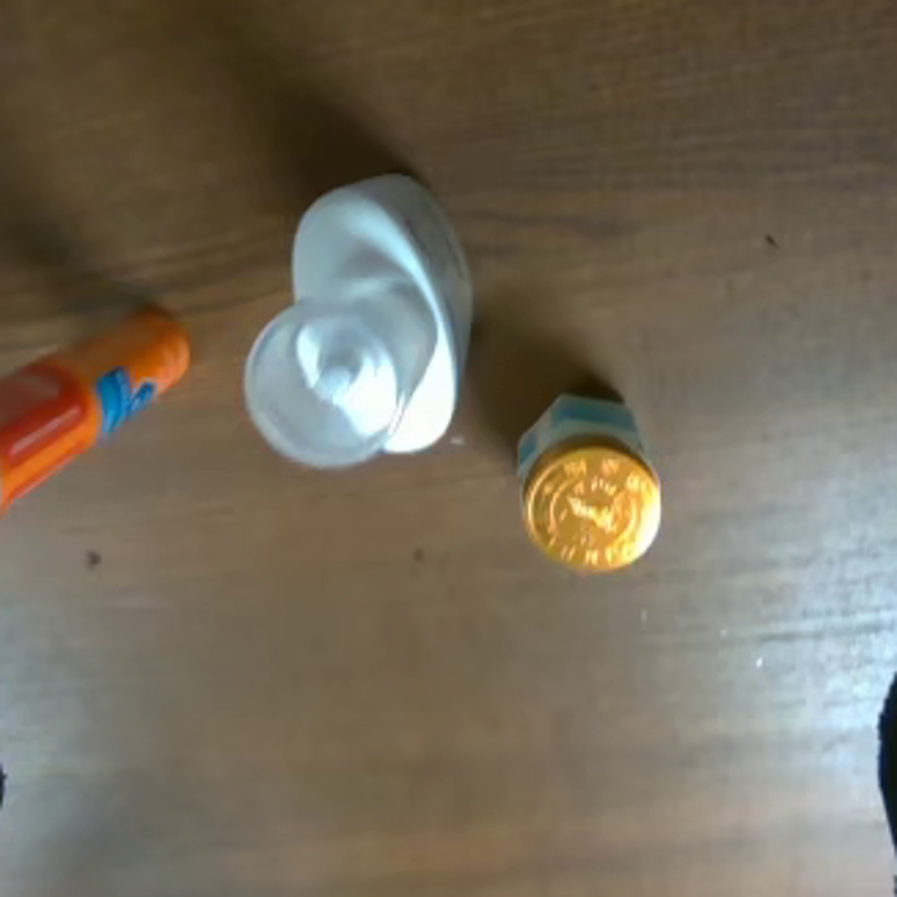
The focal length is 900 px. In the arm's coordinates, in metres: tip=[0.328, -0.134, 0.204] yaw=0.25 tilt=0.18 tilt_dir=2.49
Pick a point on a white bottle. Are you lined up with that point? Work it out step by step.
White bottle: pixel (359, 353)
Going straight down, the gripper lands at: (477, 342)
Gap right in the picture: about -0.016 m
Gap up in the picture: about 0.027 m
Picture right, in the arm's axes = (cos(yaw), sin(yaw)) = (cos(0.25), sin(0.25)) = (0.969, 0.247)
Picture up, in the arm's axes = (-sin(yaw), cos(yaw)) = (-0.247, 0.969)
Move = gap right * picture right + gap up * picture up = -0.016 * (0.969, 0.247) + 0.027 * (-0.247, 0.969) = (-0.022, 0.022) m
New position = tip + move = (0.328, -0.134) + (-0.022, 0.022) = (0.306, -0.112) m
Length of the move = sqrt((-0.022)^2 + 0.022^2) = 0.031 m
Lined up (within 0.02 m)? 0.031 >= 0.02, so no
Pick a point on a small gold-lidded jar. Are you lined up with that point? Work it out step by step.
Small gold-lidded jar: pixel (590, 488)
Going straight down, the gripper lands at: (477, 342)
Gap right in the picture: about 0.035 m
Gap up in the picture: about -0.031 m
Picture right, in the arm's axes = (cos(yaw), sin(yaw)) = (cos(0.25), sin(0.25)) = (0.969, 0.247)
Picture up, in the arm's axes = (-sin(yaw), cos(yaw)) = (-0.247, 0.969)
Move = gap right * picture right + gap up * picture up = 0.035 * (0.969, 0.247) + (-0.031) * (-0.247, 0.969) = (0.042, -0.021) m
New position = tip + move = (0.328, -0.134) + (0.042, -0.021) = (0.370, -0.155) m
Length of the move = sqrt(0.042^2 + (-0.021)^2) = 0.047 m
Lined up (within 0.02 m)? 0.047 >= 0.02, so no
